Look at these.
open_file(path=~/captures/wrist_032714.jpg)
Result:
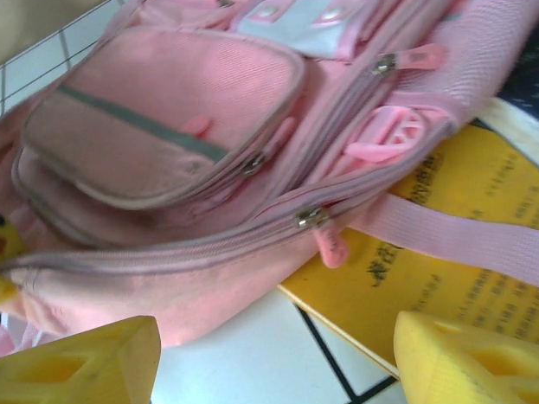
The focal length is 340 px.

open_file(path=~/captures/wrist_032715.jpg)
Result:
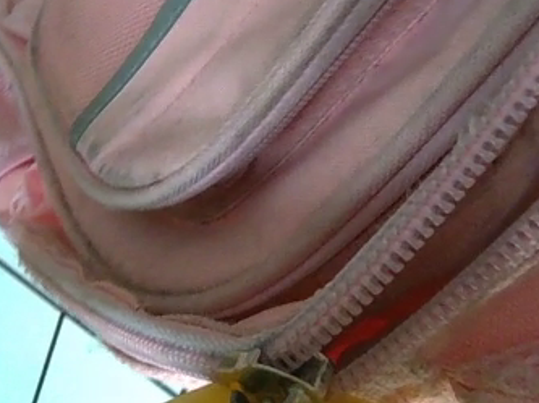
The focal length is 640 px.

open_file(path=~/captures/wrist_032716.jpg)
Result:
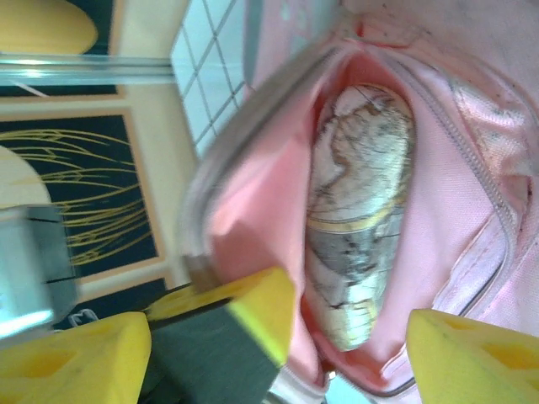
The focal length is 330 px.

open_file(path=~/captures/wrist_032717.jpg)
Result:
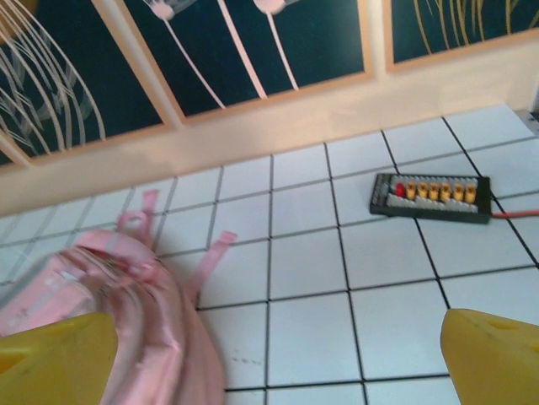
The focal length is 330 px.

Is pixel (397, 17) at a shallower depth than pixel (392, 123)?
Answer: Yep
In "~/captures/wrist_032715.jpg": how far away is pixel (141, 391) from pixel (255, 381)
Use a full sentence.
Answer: The segment joining pixel (255, 381) and pixel (141, 391) has a length of 11.9in.
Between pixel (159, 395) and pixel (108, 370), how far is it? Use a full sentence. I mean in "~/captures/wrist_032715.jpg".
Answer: The Euclidean distance from pixel (108, 370) to pixel (159, 395) measures 1.6in.
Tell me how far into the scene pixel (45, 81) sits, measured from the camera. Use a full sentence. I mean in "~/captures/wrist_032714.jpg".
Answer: The image puts pixel (45, 81) at a depth of 17.2in.
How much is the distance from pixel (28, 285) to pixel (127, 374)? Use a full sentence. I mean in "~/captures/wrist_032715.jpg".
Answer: The distance from pixel (28, 285) to pixel (127, 374) is 3.8in.
